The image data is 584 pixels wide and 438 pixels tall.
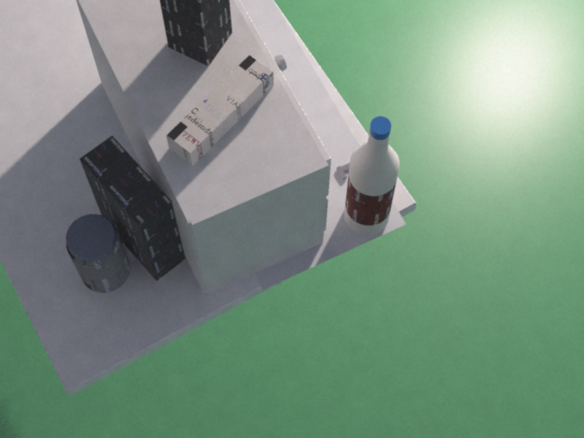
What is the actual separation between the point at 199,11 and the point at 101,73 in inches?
15.89

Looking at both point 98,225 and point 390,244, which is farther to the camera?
point 390,244

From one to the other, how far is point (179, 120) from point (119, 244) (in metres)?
0.226

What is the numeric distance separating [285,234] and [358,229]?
0.153 metres

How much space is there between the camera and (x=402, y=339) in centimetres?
232.2

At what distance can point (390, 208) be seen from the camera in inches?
66.27

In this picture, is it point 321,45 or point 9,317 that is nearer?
point 9,317

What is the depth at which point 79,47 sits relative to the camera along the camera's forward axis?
187.9 centimetres

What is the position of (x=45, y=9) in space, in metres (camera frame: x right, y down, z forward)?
(-0.460, -0.392, 1.915)

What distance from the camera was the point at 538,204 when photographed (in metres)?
2.467

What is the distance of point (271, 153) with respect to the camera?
1.475 metres

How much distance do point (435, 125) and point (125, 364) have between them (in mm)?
1201

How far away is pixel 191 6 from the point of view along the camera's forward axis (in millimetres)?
1416

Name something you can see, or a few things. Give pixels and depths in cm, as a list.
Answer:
- bottle (371, 181): 154.7 cm

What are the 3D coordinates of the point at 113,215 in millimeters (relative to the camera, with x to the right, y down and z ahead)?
(-281, -5, 1612)

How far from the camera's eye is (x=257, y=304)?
235.7cm

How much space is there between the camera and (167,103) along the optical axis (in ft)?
4.954

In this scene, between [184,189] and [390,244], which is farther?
[390,244]
